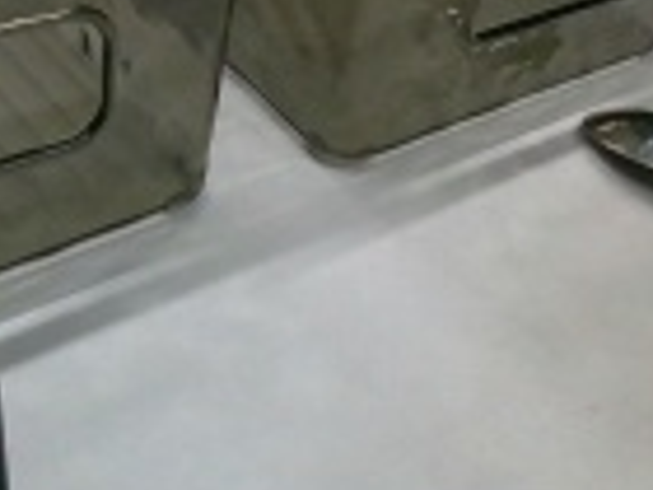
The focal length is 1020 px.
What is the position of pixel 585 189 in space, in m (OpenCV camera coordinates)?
(0.073, -0.015, 0.291)

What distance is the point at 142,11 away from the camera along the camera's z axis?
20.0 cm

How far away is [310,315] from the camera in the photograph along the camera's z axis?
0.234 m

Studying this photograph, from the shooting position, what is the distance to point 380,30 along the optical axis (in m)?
0.247

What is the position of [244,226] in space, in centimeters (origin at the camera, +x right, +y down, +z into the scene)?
(-2.0, -0.4, 25.1)

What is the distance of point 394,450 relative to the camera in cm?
21.1

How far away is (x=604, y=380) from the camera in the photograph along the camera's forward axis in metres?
0.238

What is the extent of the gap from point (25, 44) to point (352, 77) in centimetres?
9.0

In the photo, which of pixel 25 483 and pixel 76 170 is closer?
pixel 25 483

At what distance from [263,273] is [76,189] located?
4.8 centimetres

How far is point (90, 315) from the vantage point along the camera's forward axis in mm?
221

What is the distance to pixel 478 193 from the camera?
280 millimetres

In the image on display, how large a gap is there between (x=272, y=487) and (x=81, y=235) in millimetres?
75

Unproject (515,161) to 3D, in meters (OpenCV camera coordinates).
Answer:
(0.053, -0.023, 0.294)

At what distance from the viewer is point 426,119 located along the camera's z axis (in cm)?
28.3

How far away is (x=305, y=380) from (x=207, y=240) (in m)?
0.046

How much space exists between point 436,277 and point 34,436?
0.106m

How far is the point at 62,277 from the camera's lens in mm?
226

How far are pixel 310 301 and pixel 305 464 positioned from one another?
4.6 centimetres
